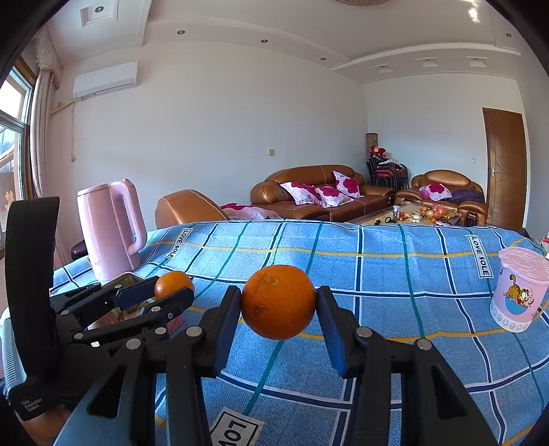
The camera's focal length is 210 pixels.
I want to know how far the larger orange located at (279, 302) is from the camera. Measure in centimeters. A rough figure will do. Around 11cm.
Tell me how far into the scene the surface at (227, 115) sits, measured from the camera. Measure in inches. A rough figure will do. Around 89in.
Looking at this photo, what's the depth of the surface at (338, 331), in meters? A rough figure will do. Around 0.08m.
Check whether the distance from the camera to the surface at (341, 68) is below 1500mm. No.
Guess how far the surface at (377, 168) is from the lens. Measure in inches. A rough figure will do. Around 135in.
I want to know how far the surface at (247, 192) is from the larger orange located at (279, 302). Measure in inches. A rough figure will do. Around 104in.
